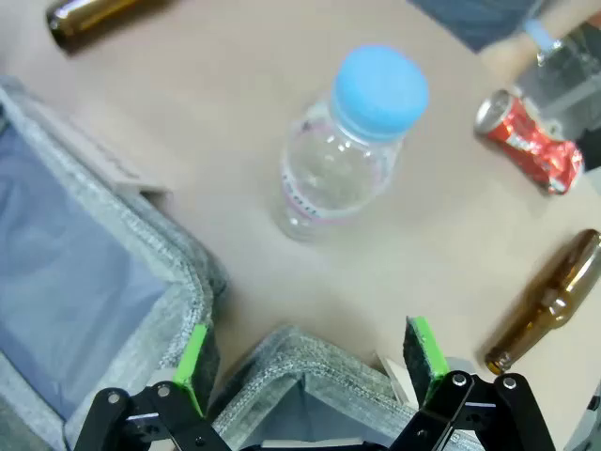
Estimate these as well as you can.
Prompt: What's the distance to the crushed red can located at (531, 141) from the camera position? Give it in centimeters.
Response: 26.7 cm

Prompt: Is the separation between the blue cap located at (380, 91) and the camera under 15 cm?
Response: Yes

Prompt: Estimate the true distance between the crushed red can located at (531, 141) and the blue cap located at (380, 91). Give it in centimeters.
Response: 26.4 cm

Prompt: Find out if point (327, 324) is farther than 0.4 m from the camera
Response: No

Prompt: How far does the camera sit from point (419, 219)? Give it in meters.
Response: 0.279 m

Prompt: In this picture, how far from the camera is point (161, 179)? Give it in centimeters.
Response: 25.2 cm

